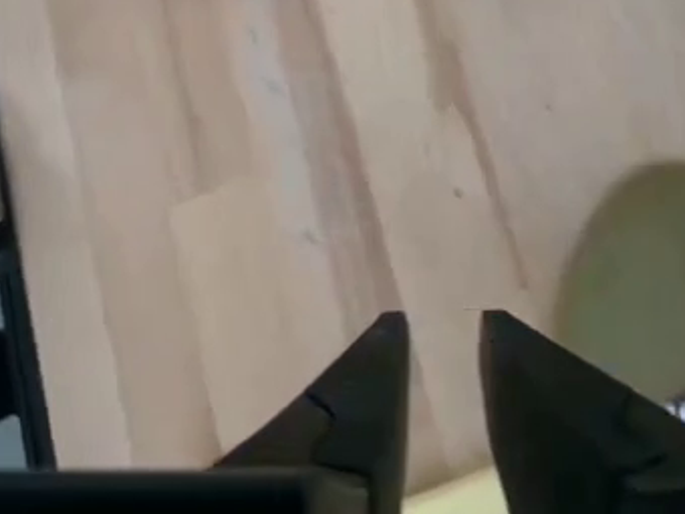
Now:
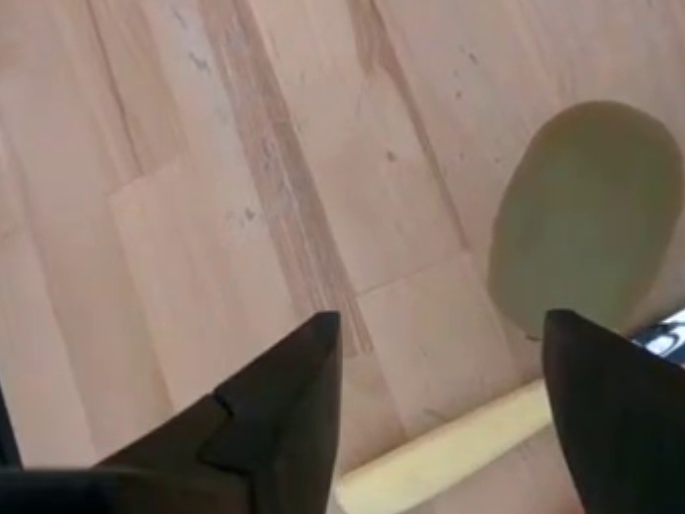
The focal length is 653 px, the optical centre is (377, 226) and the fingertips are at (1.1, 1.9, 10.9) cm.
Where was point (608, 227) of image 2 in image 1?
[681, 283]
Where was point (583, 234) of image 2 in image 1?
[655, 288]
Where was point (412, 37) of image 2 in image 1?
[486, 80]
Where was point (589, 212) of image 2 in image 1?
[662, 267]
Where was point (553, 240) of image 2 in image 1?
[623, 291]
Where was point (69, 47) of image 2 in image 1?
[146, 61]
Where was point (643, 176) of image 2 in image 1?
out of view
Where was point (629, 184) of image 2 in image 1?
out of view
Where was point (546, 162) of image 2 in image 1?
[618, 213]
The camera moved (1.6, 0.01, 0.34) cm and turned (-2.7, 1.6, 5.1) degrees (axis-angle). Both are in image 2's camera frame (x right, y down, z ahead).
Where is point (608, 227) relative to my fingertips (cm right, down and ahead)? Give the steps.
In image 1: (681, 283)
Lens distortion: small
Corrected for the turn = (681, 283) rotated by (2.7, -1.6, -5.1) degrees = (661, 226)
Shift in x = 661 - 608 = 53 px
Pixels from centre = 661 - 377 = 284 px
Depth = (focal length * move right - pixels from centre * move ahead) / shift = (653 * 1.6 - 284 * 0.34) / 53 = (1044.8 - 96.56) / 53 = 948.24 / 53 = 17.9 cm
Right of the camera = (x - centre x) * depth / focal length = (608 - 377) * 17.9 / 653 = 6.3 cm
Down from the camera = (y - centre y) * depth / focal length = (227 - 226) * 17.9 / 653 = 0.0 cm
From the fingertips = (right, down, depth) - fingertips = (6.3, 0.0, 17.9) - (1.1, 1.9, 10.9) = (5.2, -1.9, 7.0) cm
Between the fingers? no
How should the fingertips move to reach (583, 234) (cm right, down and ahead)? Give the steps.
In image 1: (655, 288)
Lens distortion: small
Corrected for the turn = (655, 288) rotated by (2.7, -1.6, -5.1) degrees = (636, 233)
Shift in x = 636 - 583 = 53 px
Pixels from centre = 636 - 377 = 259 px
Depth = (focal length * move right - pixels from centre * move ahead) / shift = (653 * 1.6 - 259 * 0.34) / 53 = (1044.8 - 88.06) / 53 = 956.74 / 53 = 18.1 cm
Right of the camera = (x - centre x) * depth / focal length = (583 - 377) * 18.1 / 653 = 5.7 cm
Down from the camera = (y - centre y) * depth / focal length = (234 - 226) * 18.1 / 653 = 0.2 cm
From the fingertips = (right, down, depth) - fingertips = (5.7, 0.2, 18.1) - (1.1, 1.9, 10.9) = (4.6, -1.7, 7.2) cm
Between the fingers? no
